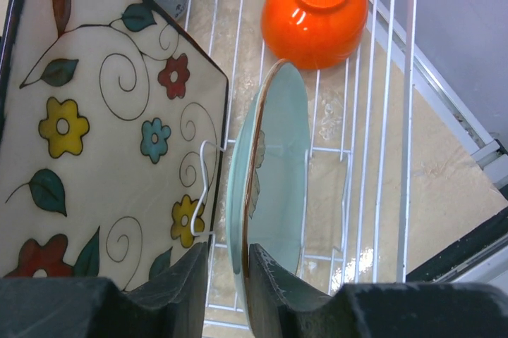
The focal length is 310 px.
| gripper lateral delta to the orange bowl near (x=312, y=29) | 80 mm to the right |
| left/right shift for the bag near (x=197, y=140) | bag not found |
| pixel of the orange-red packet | no orange-red packet visible |
